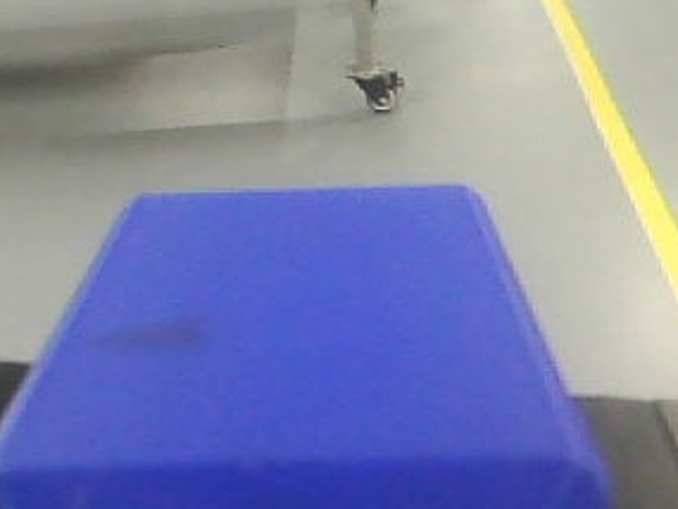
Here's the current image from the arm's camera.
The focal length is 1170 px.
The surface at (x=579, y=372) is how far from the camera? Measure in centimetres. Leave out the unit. 176.1
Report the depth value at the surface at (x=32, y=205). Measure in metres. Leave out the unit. 2.312
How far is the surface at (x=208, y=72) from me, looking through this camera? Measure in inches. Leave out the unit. 111.3
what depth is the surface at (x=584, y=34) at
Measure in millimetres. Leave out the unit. 2846
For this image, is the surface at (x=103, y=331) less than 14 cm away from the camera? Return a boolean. True
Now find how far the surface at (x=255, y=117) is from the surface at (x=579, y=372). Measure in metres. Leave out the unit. 1.095
